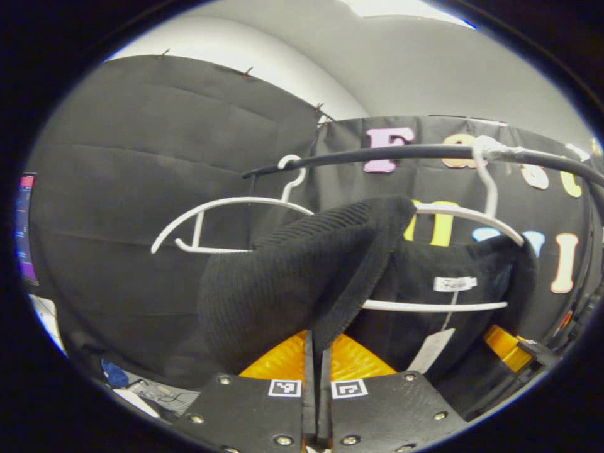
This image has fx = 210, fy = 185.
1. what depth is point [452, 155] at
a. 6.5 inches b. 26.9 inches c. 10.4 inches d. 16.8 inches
a. 6.5 inches
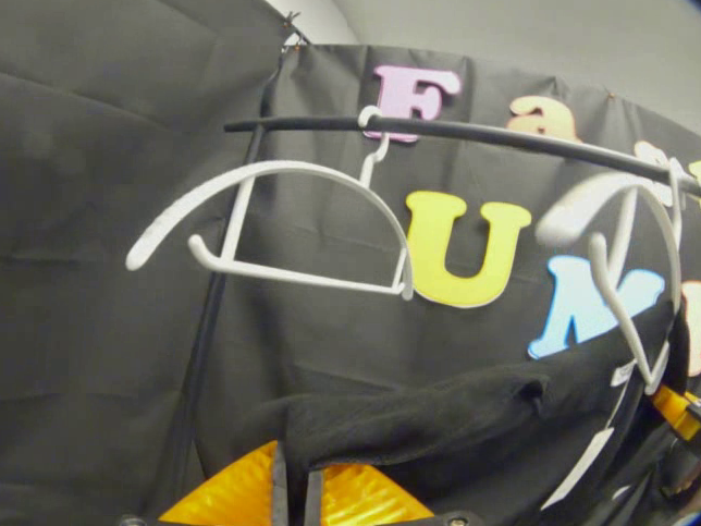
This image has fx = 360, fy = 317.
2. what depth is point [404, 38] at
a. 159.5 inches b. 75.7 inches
b. 75.7 inches
